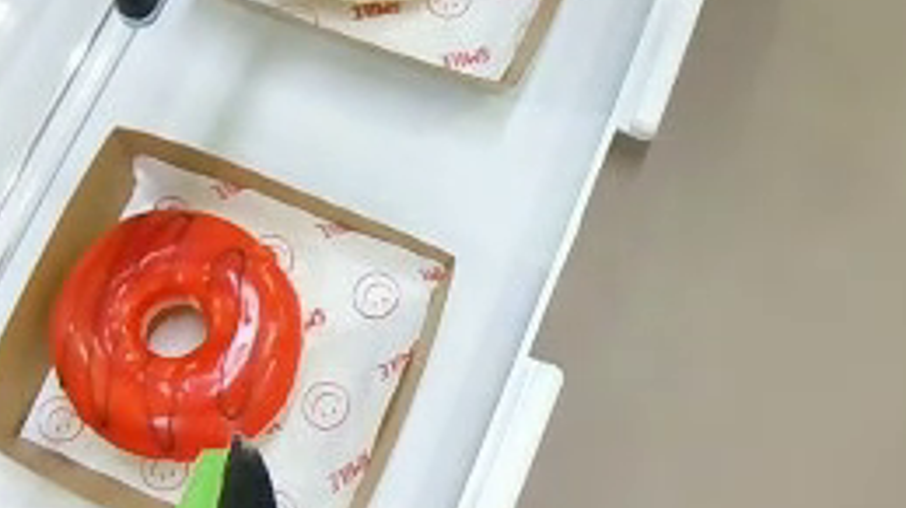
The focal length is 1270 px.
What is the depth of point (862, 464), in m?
0.49
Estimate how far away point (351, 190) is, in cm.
48.8
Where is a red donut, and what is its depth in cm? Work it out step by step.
Position in the image: (155, 404)
Endpoints: (176, 211), (176, 460)
Apparent span = 460 - 211 = 249 px
Real span ~ 9.0 cm
Depth = focal length * real span / apparent span = 1270 * 9.0 / 249 = 45.9 cm
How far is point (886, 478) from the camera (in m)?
0.49
